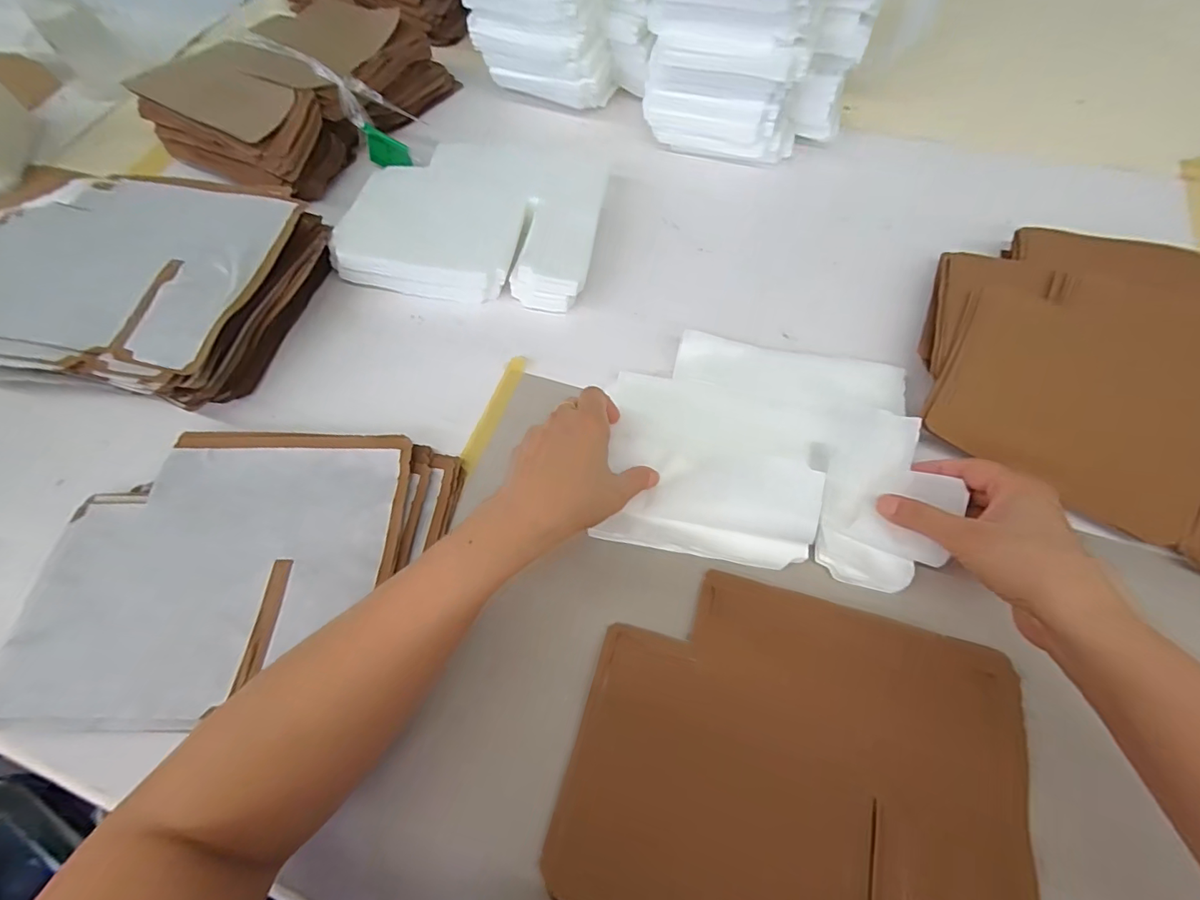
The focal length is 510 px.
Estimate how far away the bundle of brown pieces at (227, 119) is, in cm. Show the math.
Opposite edges: (134, 77), (348, 165)
Physical size ~ 24.6 cm
Size in pixels = sqrt((348 - 134)**2 + (165 - 77)**2) = 231 px
Depth = focal length * physical size / size in pixels = 510 * 24.6 / 231 = 54.3 cm
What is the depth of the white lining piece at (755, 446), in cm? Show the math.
Opposite edges: (612, 431), (969, 499)
Physical size ~ 27.3 cm
Size in pixels = sqrt((969 - 612)**2 + (499 - 431)**2) = 363 px
Depth = focal length * physical size / size in pixels = 510 * 27.3 / 363 = 38.4 cm
